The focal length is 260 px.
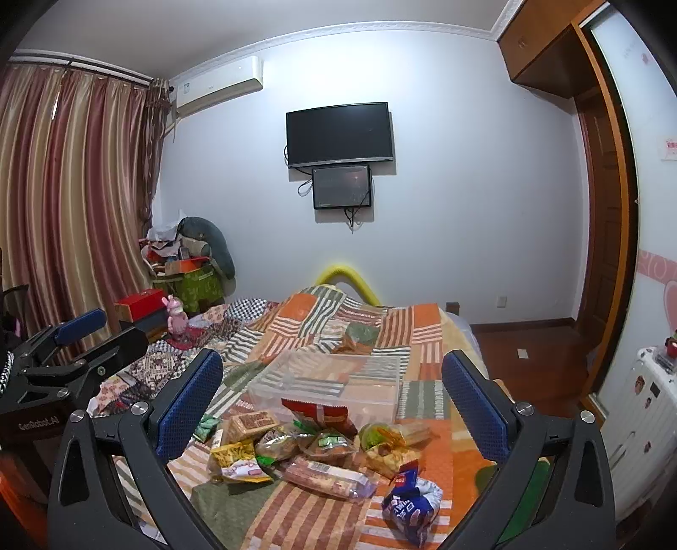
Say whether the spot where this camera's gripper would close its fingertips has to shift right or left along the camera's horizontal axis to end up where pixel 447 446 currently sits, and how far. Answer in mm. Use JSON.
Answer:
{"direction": "right", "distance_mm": 180}

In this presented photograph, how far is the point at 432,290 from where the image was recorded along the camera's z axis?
1.827 m

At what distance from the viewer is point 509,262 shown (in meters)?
1.649

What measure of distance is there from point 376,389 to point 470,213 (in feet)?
5.218

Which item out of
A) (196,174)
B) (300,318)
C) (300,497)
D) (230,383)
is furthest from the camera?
(196,174)

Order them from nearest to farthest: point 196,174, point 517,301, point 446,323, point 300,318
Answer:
point 446,323, point 300,318, point 517,301, point 196,174

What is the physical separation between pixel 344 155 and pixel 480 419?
1.789 m

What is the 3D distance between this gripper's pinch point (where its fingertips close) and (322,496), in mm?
271

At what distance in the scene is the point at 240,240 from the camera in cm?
199.5

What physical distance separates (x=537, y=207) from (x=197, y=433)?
7.520ft

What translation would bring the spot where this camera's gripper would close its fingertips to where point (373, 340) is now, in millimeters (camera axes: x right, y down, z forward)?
(145, 165, 735)

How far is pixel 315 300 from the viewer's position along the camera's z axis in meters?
1.124

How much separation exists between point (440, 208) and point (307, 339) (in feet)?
4.428

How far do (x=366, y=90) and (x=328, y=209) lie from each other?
3.156 feet

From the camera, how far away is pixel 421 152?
5.178 feet

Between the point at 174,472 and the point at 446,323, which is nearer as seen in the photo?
the point at 174,472

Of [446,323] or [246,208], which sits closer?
[446,323]

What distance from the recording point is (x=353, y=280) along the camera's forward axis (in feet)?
6.224

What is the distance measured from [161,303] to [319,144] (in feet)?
4.645

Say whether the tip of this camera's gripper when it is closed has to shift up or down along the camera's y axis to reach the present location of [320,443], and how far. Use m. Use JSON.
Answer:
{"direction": "down", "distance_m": 0.185}

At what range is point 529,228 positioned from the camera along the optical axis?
60.68 inches

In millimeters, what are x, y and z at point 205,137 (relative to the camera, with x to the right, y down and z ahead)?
(-1086, -1240, 1828)

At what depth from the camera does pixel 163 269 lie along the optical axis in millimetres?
1680

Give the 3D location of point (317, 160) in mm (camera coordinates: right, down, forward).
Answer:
(-93, -830, 1662)

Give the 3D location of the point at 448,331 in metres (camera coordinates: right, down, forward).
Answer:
(0.388, 0.165, 0.791)

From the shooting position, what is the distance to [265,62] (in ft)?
5.116
